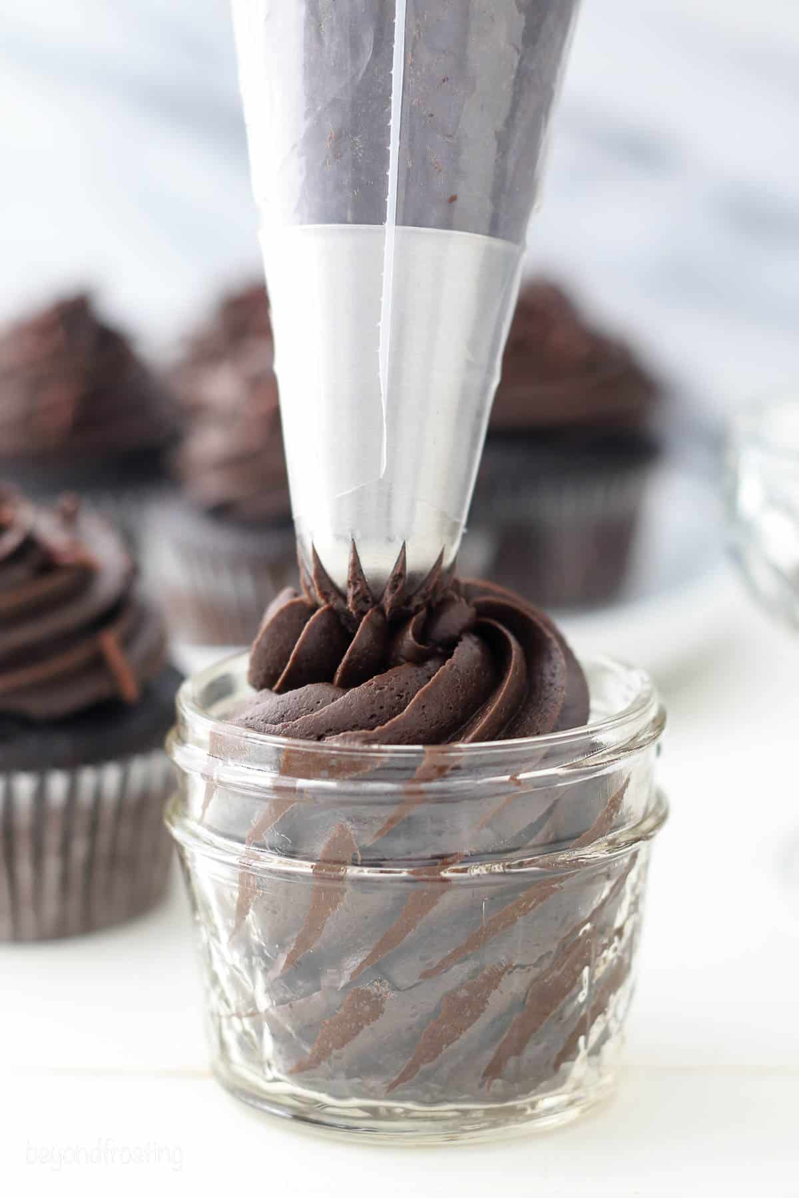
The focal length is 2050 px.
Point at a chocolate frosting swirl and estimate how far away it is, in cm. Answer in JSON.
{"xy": [410, 663], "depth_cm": 29.4}
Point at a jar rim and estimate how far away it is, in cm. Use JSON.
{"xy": [604, 731], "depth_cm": 28.7}
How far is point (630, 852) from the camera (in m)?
0.293
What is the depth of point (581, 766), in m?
0.283
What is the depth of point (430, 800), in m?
0.276
